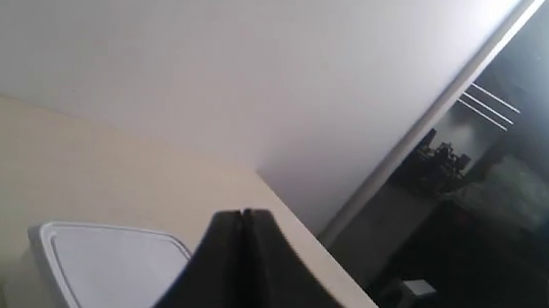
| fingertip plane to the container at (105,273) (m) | 0.232 |
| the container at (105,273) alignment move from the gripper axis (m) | left: 0.107; down: 0.190 |
